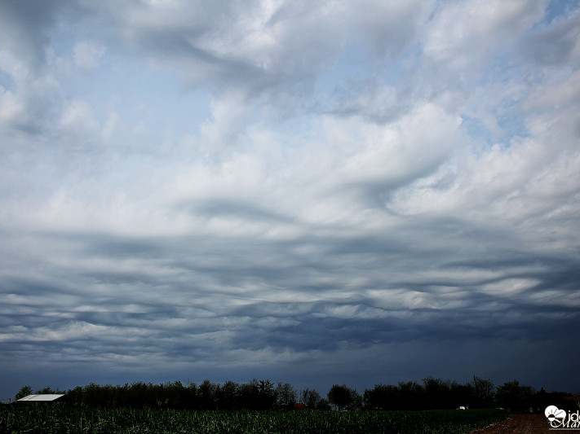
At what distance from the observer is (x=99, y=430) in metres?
31.7

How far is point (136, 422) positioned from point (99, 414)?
226 inches

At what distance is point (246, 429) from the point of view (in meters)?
36.4

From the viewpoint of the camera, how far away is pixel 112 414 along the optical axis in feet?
151

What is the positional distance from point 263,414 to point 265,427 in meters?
12.6

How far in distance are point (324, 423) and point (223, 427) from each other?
35.7ft

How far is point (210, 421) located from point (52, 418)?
13.6m

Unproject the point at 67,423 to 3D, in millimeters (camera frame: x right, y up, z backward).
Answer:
(-17654, -16508, -34519)

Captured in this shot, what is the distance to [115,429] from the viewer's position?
33.0 m

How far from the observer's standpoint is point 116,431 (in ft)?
105

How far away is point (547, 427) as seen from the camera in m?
64.5

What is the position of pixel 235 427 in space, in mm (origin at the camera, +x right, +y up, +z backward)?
(-4672, -18229, -37144)

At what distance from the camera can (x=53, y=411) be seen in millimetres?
44015

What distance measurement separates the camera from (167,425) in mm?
38246

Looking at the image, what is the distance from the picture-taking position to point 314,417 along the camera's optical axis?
4699 centimetres

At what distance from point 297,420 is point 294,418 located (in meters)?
2.33

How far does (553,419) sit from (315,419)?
41.2m

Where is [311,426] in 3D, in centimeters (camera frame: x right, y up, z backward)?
(204, -2029, -4162)
